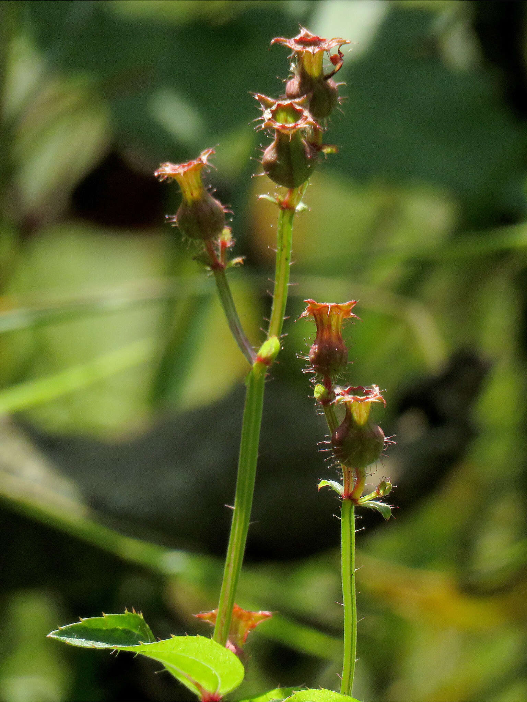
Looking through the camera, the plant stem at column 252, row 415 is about 14 cm away.
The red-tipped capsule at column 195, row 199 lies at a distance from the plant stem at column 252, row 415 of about 3 cm.
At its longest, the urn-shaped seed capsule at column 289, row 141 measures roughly 1 cm.
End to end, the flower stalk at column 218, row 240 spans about 7 cm.
